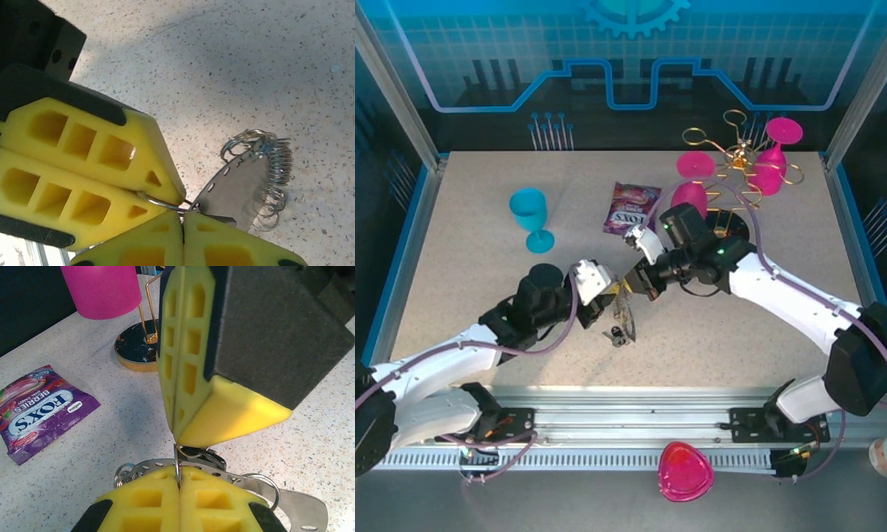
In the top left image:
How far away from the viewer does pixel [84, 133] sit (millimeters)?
approx. 98 millimeters
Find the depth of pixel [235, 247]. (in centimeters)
approx. 7.2 centimeters
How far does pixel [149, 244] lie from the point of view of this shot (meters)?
approx. 0.073 meters
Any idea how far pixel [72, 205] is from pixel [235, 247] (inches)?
approx. 2.1 inches
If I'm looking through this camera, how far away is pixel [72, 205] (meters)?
approx. 0.097 meters
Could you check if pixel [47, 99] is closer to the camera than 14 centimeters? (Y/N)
Y
